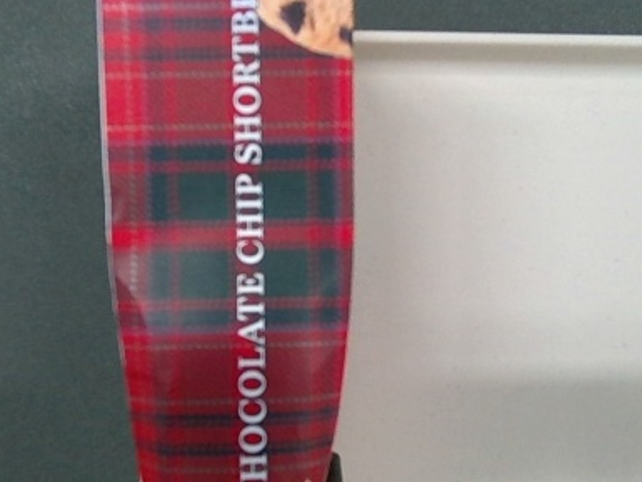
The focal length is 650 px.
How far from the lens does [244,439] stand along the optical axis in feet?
0.301

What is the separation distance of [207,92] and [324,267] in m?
0.028

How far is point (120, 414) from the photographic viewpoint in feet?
0.671

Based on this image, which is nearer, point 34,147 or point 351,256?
point 351,256

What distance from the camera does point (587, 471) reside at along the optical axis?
21.2cm

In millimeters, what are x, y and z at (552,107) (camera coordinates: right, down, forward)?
(74, -42, 211)

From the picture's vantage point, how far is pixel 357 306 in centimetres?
20.6

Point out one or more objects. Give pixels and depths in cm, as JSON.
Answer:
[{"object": "box", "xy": [227, 281], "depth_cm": 8.9}]

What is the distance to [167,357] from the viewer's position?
0.293 feet

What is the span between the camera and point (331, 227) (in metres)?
0.089

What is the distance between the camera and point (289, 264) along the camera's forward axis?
0.089m

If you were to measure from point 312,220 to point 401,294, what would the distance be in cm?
12.3

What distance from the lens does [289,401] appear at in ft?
0.299

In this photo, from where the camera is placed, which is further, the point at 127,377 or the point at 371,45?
the point at 371,45

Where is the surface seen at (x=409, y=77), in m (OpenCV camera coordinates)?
(0.028, -0.051, 0.207)

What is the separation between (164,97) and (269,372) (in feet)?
0.132

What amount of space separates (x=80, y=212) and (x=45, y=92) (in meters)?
0.039
